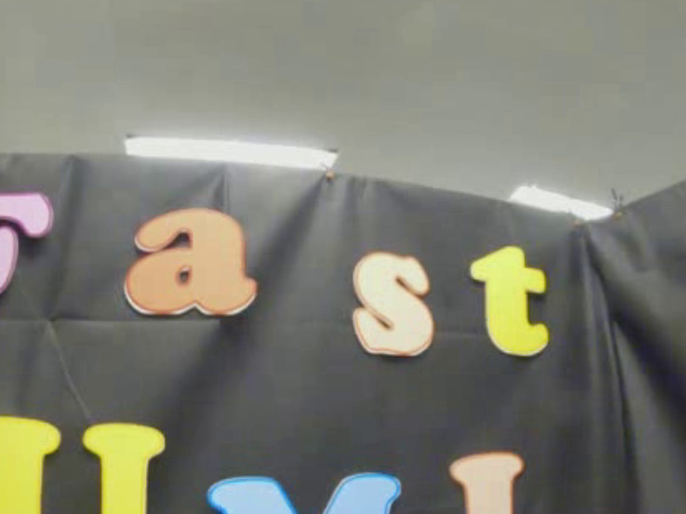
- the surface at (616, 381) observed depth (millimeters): 1145
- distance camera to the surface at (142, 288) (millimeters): 966
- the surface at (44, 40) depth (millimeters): 2408
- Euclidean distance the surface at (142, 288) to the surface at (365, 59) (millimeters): 2292
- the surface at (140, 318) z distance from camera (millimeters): 929
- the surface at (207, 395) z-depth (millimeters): 891
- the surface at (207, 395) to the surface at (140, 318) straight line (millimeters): 208
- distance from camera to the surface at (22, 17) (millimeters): 2210
